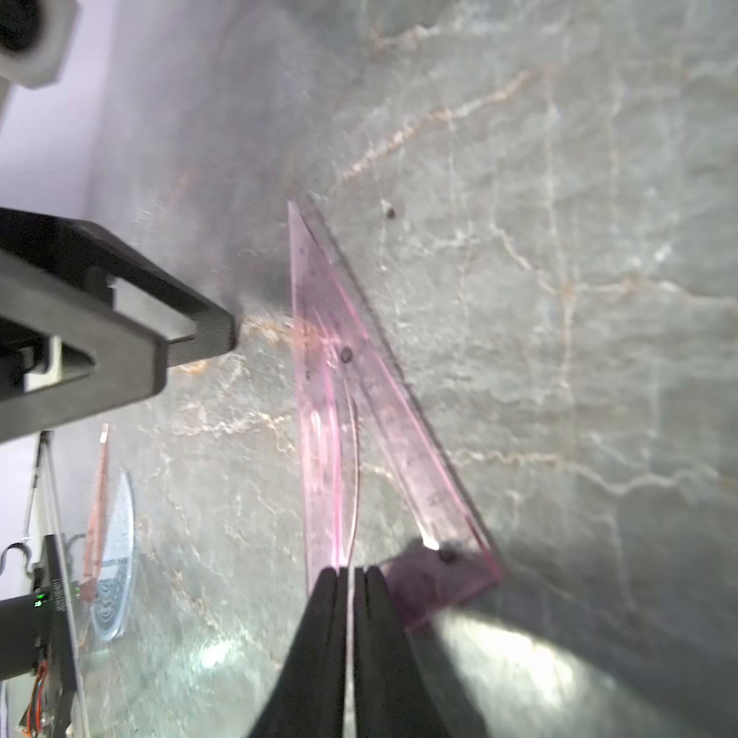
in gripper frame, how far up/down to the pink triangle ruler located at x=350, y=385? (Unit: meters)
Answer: up 0.029m
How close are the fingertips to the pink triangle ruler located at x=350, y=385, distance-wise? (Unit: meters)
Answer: around 0.049m
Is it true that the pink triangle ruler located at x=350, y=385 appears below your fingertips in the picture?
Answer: no
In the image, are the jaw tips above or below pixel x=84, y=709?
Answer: above
